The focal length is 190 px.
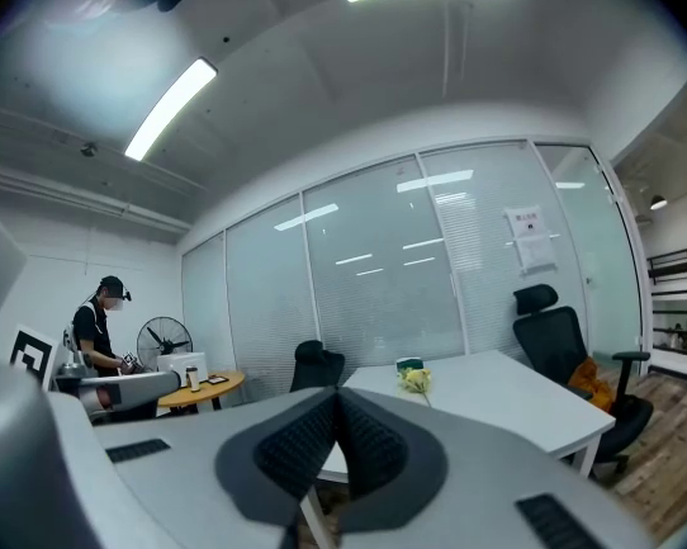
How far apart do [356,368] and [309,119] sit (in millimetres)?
2718

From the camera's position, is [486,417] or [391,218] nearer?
[486,417]

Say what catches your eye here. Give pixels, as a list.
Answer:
- person (96, 329)

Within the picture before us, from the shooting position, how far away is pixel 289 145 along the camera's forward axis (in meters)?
1.998

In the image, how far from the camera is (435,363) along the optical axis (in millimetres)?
1129

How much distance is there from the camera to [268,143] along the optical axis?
83.66 inches

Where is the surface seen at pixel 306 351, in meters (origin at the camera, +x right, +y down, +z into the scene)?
(-0.277, 0.569, 1.323)

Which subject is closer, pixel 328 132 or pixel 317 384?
pixel 317 384

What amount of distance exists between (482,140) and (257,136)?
8.684ft

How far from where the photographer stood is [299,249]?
1695 millimetres

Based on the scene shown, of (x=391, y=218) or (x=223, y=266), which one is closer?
(x=391, y=218)

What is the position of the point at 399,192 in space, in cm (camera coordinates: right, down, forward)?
(46.0, -68.1, 148.9)

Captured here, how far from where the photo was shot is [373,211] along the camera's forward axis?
1.535 metres

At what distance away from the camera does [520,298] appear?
38.56 inches

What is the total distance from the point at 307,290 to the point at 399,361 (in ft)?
3.063

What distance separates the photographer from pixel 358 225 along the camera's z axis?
1557 millimetres

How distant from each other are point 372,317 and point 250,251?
1.412m

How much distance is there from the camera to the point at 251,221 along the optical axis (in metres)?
1.964
